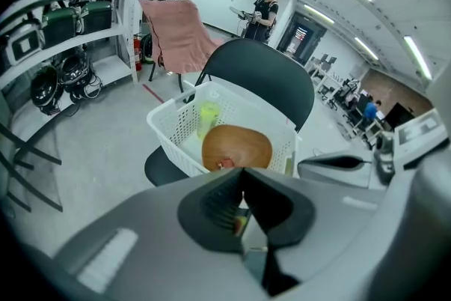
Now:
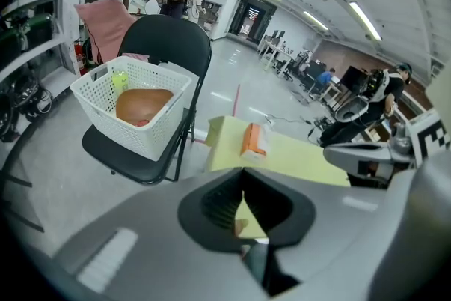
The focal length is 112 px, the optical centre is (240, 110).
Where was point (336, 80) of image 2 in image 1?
[381, 116]
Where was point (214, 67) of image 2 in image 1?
hidden
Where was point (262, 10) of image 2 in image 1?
[310, 31]
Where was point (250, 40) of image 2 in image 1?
[295, 59]
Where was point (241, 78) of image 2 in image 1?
hidden
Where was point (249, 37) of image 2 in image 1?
[294, 56]
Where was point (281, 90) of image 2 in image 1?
[326, 121]
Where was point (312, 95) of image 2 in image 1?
[355, 130]
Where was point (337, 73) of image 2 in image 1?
[382, 108]
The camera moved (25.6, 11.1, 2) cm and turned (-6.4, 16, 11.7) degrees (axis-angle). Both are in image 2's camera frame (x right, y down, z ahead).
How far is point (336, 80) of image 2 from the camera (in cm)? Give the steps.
Match in image 1: (381, 116)
Lens distortion: too large to triangulate
Depth by eye ≈ 331.9 cm
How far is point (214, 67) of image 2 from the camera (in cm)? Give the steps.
Match in image 1: hidden, so can't triangulate
Depth by eye ≈ 199.1 cm
